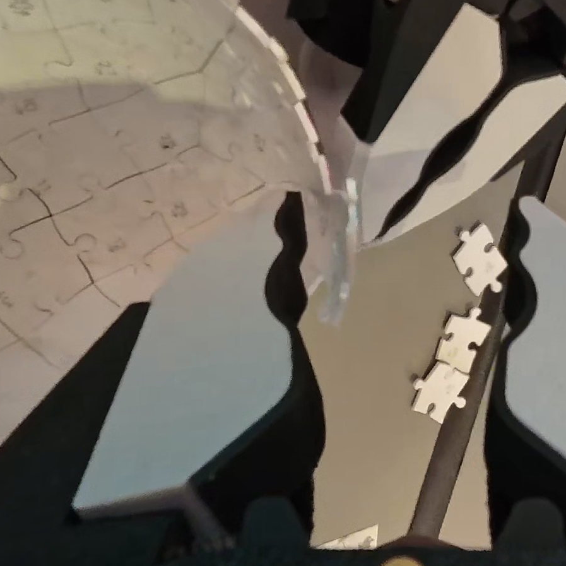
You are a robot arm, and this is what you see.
distant one of pixel (559, 407), pixel (288, 125): Pixel (288, 125).
greater camera distance (pixel (363, 294), pixel (433, 433)): Pixel (433, 433).
far object pixel (349, 88) vs pixel (390, 435): Pixel (390, 435).
pixel (554, 436) camera distance: 6.3 cm.
pixel (433, 433) ↔ pixel (288, 125) distance: 20.3 cm.
